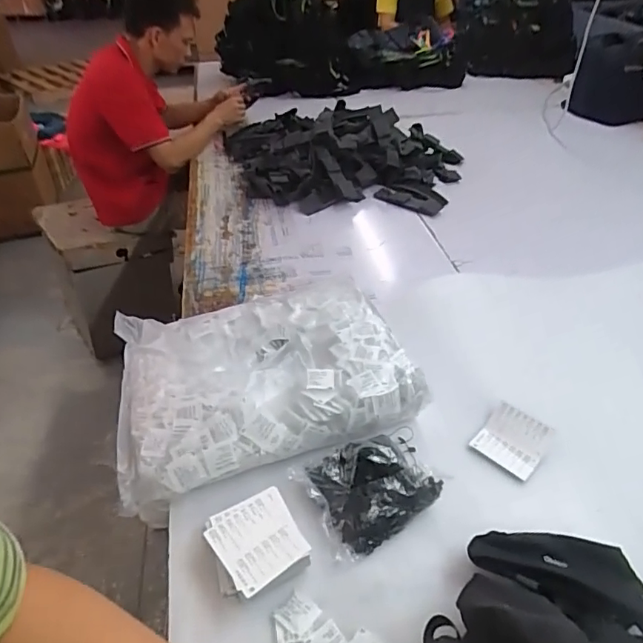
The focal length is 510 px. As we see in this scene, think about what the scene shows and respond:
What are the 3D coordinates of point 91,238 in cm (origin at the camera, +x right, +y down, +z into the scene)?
(-82.4, -29.6, 184.1)

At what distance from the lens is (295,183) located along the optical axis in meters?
1.371

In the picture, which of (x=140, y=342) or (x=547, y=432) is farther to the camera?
(x=140, y=342)

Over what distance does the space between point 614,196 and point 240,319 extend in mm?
1397

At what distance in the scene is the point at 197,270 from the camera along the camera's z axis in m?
1.187

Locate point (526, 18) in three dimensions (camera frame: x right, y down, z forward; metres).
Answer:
(0.963, -1.426, 2.415)

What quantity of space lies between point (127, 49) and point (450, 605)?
1.759m

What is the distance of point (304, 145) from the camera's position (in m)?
1.524

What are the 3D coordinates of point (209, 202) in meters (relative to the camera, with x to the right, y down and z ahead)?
(-0.316, -0.334, 1.445)

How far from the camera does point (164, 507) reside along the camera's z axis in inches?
57.91

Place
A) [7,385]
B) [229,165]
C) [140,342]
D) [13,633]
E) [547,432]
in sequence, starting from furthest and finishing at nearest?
1. [7,385]
2. [229,165]
3. [140,342]
4. [547,432]
5. [13,633]

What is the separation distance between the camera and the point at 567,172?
1.752 metres

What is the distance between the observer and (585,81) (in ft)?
5.925

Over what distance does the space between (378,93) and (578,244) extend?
1177 millimetres

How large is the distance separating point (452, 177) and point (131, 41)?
1081mm

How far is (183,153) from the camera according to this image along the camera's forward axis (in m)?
1.710

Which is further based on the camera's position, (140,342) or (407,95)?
(407,95)

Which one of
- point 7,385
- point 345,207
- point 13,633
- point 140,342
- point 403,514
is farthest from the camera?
point 7,385

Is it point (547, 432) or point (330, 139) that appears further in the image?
point (330, 139)

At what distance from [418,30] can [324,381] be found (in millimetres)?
2393

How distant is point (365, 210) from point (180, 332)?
0.745m

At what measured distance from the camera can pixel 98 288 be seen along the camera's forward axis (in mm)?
1933

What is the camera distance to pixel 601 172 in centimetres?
171.4
